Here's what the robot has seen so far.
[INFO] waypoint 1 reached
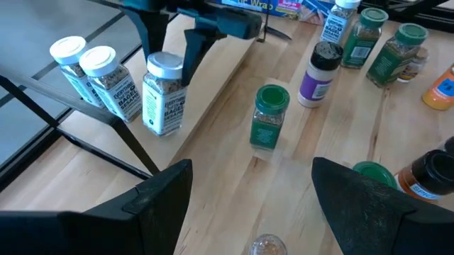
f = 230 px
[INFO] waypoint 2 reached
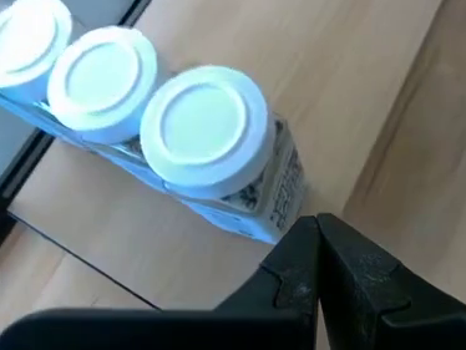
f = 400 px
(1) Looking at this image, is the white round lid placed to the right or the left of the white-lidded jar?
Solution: Right
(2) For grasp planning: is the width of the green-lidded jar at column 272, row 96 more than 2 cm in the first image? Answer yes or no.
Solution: Yes
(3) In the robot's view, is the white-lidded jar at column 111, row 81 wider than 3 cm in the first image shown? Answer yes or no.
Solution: Yes
